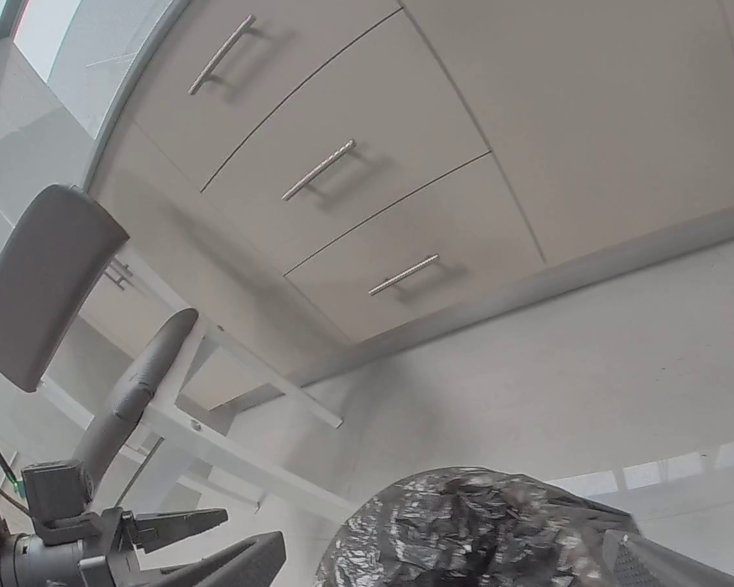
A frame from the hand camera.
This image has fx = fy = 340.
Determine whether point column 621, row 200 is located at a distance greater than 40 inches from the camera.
nope
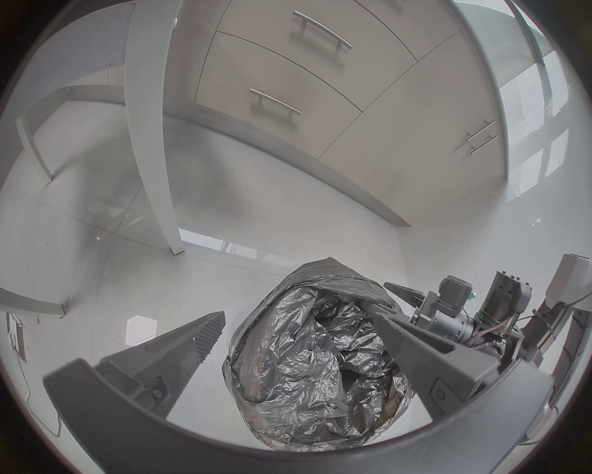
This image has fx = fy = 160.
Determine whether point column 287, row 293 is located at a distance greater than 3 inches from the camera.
yep
